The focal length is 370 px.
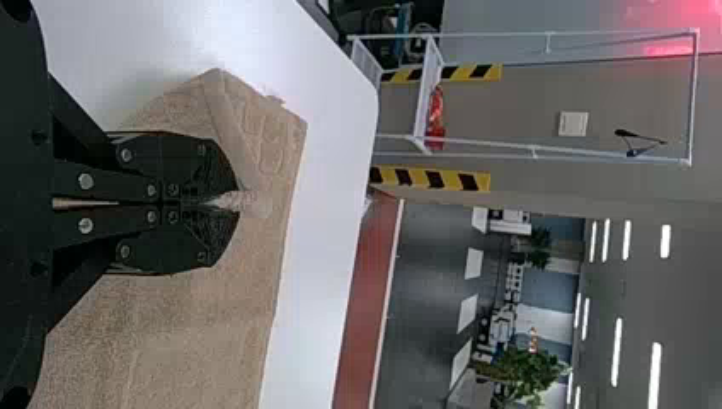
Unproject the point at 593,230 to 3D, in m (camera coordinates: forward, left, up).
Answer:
(10.948, -6.944, -0.838)

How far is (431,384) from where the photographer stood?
193.26 inches

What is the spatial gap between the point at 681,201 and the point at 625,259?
688.5cm

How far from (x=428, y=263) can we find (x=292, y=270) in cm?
386.6

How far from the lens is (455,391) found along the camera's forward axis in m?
6.48

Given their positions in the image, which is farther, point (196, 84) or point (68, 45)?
point (196, 84)

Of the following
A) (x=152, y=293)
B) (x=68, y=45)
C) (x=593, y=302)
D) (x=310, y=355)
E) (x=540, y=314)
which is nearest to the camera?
(x=68, y=45)

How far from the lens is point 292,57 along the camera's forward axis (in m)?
0.40

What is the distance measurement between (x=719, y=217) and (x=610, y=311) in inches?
299.19

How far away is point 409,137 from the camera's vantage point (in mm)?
1787

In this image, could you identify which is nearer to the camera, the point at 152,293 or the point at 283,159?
the point at 152,293

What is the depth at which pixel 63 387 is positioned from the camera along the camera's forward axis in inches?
8.81

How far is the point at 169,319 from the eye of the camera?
28.3 cm

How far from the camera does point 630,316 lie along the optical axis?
6.44 meters

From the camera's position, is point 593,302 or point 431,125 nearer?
point 431,125

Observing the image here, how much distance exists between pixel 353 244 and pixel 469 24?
2.06 m

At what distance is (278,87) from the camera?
1.253 ft

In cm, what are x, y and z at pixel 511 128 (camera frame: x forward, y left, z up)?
(194.9, -79.8, 39.4)

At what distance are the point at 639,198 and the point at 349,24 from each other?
5.556 feet

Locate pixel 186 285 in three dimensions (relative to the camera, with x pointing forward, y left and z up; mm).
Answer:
(292, 139, -66)

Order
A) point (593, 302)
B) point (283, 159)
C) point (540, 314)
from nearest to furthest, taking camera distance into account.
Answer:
point (283, 159), point (593, 302), point (540, 314)

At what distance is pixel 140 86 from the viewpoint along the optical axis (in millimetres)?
259

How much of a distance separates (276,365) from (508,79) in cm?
201.2
